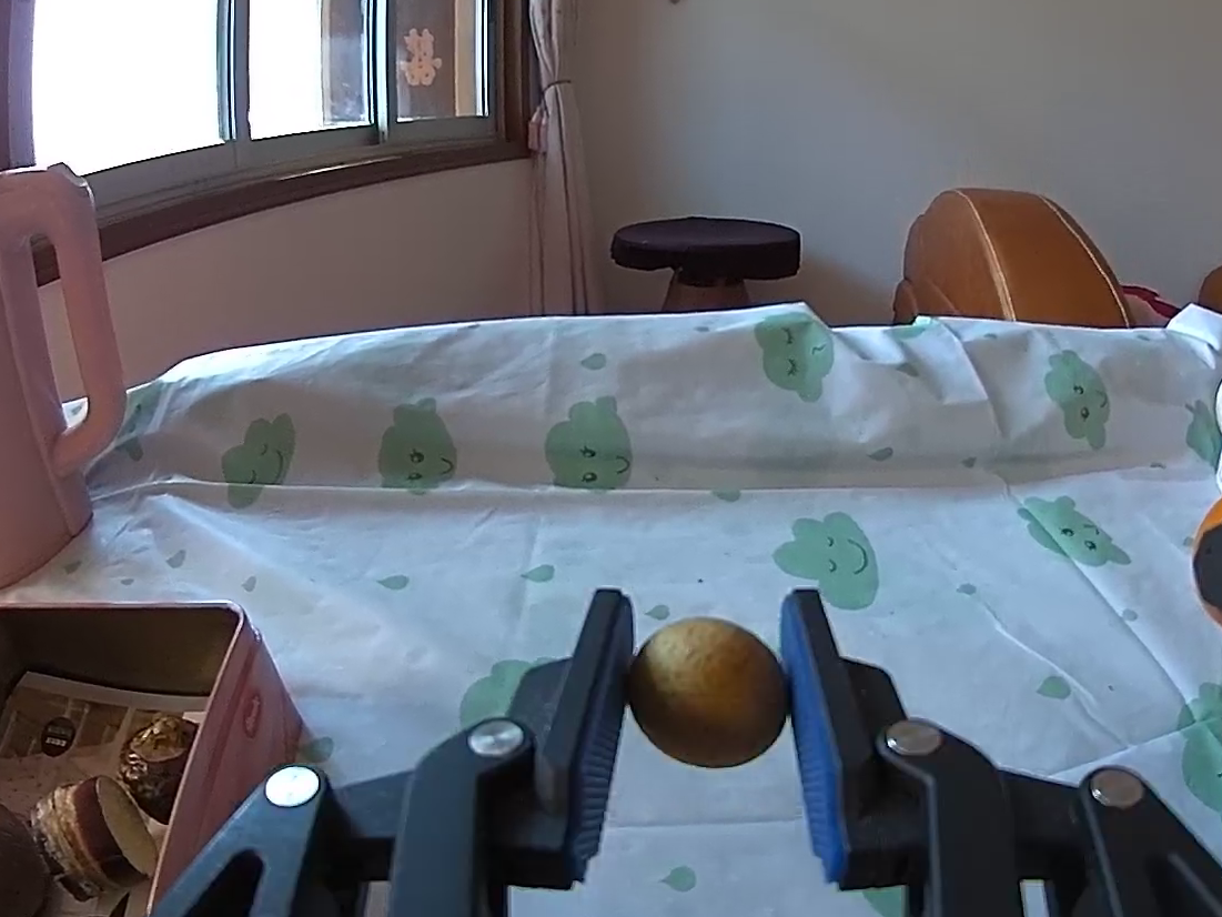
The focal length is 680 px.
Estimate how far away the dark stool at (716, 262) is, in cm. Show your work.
Physical span ≈ 54.5 cm
Opposite edges: (622, 265), (799, 260)
Apparent span = √((799 - 622)² + (265 - 260)²) = 177 px
Depth = focal length × physical span / apparent span = 680 × 54.5 / 177 = 209.4 cm
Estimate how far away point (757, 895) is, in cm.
14.9
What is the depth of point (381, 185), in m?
1.486
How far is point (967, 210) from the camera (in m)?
1.365
